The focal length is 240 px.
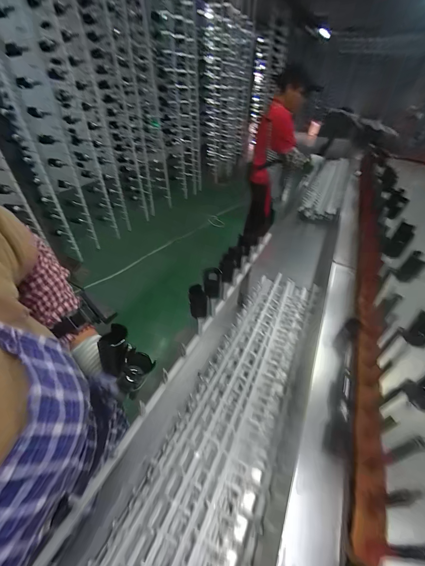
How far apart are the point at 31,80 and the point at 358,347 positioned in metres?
1.528

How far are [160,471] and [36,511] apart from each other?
38.6cm

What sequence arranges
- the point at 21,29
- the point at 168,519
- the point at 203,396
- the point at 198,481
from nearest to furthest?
the point at 168,519
the point at 198,481
the point at 203,396
the point at 21,29

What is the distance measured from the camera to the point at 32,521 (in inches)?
8.06

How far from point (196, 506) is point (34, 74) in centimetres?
154.8

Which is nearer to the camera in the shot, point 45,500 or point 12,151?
point 45,500

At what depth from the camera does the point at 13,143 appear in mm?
1043

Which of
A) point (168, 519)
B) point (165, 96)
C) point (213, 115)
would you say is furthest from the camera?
point (213, 115)

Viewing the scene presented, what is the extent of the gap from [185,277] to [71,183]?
95.4cm

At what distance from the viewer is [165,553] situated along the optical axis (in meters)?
0.439

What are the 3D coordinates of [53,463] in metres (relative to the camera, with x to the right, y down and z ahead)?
(-0.144, 0.163, 0.214)

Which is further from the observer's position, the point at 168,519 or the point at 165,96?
the point at 165,96

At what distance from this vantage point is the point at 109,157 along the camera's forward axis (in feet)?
4.429

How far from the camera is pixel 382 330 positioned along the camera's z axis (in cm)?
55.0

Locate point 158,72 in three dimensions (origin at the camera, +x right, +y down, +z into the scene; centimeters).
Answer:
(-38.4, -150.1, 168.9)

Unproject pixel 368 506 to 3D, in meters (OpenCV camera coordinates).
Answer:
(0.245, 0.352, 0.374)

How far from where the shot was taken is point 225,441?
22.24 inches

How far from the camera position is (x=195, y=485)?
51.4 centimetres

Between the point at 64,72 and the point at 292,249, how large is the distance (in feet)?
4.550

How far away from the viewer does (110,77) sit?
1252 millimetres

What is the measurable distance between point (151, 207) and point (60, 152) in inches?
25.95

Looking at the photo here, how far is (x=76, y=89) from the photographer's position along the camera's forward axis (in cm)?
111.0

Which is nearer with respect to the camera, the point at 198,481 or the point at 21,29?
the point at 198,481
